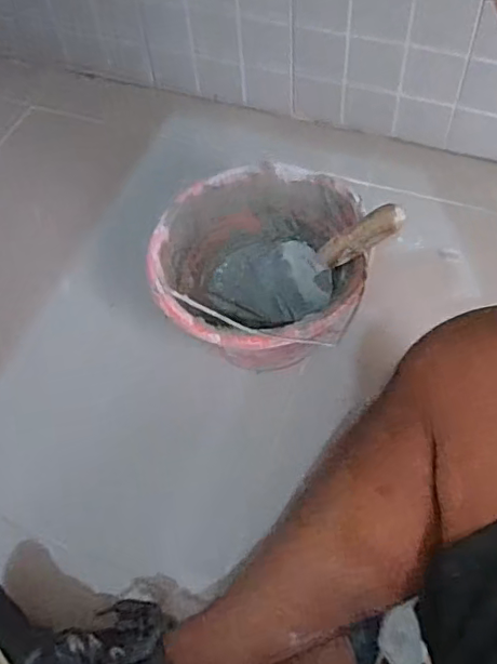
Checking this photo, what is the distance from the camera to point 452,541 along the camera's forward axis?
1.655 ft

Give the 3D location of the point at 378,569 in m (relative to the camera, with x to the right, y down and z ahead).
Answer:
(0.105, 0.187, 0.522)

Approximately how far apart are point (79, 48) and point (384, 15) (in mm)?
554

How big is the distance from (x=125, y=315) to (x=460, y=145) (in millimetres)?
559

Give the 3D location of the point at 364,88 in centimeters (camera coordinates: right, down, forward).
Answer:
(17.6, -37.0, 90.7)

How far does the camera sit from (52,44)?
1.073 metres

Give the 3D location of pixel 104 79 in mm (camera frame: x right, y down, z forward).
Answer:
(-262, -460, 1102)

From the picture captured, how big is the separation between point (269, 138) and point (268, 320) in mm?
328

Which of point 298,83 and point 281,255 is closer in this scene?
point 281,255

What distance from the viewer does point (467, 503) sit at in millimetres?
495

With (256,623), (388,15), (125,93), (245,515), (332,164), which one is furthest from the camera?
(125,93)

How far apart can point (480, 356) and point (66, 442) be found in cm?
49.8

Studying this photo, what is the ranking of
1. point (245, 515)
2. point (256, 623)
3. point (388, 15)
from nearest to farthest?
point (256, 623) → point (245, 515) → point (388, 15)

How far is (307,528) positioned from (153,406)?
0.299m

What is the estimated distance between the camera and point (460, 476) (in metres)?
0.499

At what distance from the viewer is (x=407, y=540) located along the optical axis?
20.29 inches

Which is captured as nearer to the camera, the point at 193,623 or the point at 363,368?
the point at 193,623

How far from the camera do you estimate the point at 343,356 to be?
763 millimetres

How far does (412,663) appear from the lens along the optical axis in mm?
547

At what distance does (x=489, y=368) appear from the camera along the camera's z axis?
491 mm

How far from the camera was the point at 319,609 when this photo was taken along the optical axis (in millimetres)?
538

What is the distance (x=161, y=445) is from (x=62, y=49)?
2.422ft

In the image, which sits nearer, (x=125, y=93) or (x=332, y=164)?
(x=332, y=164)
